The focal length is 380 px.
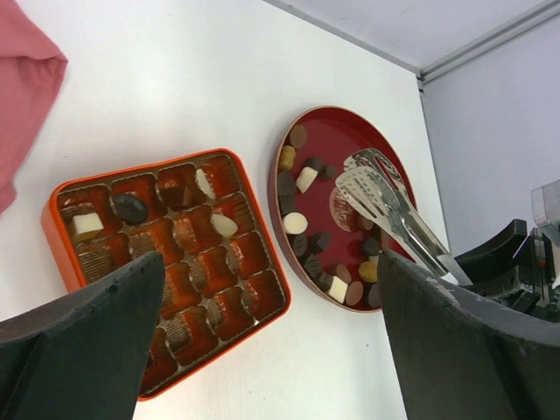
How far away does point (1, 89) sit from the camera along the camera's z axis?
28.4cm

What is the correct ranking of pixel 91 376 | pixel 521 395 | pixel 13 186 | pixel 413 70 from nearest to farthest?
pixel 521 395
pixel 91 376
pixel 13 186
pixel 413 70

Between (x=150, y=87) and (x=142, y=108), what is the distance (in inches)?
1.13

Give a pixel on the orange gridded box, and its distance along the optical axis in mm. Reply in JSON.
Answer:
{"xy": [59, 234], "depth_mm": 281}

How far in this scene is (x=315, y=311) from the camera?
485 millimetres

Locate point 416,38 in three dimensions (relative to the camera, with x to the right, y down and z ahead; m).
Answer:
(0.268, -0.337, 0.741)

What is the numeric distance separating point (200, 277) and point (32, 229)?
0.15 metres

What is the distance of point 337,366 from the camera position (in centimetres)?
48.8

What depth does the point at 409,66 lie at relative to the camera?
0.83 m

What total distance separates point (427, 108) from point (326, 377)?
2.172 ft

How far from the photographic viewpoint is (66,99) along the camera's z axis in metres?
0.35

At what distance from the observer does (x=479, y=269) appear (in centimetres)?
37.2

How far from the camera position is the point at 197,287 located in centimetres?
35.6

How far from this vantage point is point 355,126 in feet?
1.99

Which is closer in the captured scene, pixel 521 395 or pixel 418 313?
pixel 521 395

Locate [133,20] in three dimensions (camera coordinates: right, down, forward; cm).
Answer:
(-16.3, -21.1, 41.6)

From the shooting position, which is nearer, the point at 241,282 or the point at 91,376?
the point at 91,376

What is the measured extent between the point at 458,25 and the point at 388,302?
29.87 inches
